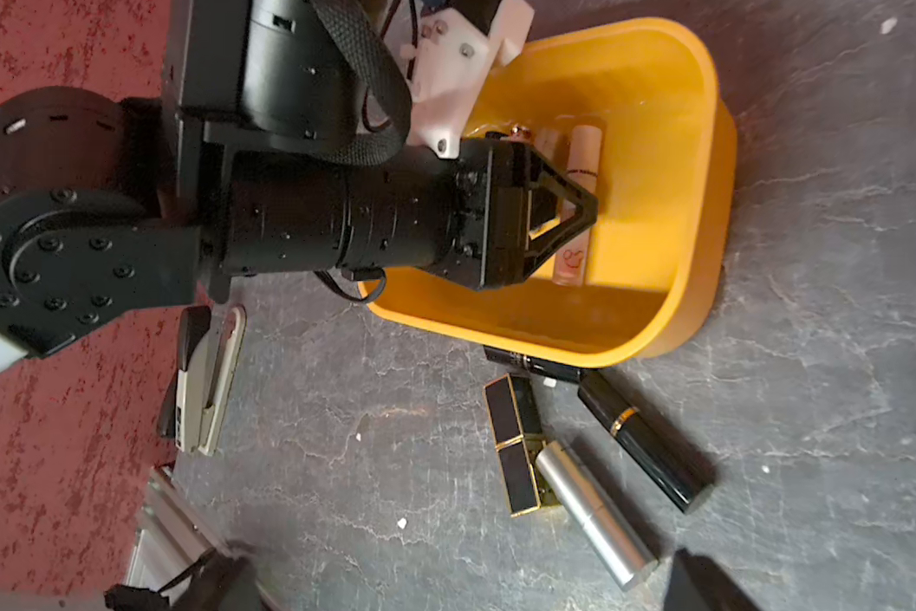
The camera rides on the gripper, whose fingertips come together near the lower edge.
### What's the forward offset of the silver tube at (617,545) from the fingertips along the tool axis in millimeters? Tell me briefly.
140 millimeters more.

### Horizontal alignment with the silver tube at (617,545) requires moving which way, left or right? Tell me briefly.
Confirmed: right.

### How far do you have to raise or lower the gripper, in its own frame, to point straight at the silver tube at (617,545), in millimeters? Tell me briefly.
Move 161 millimeters down.

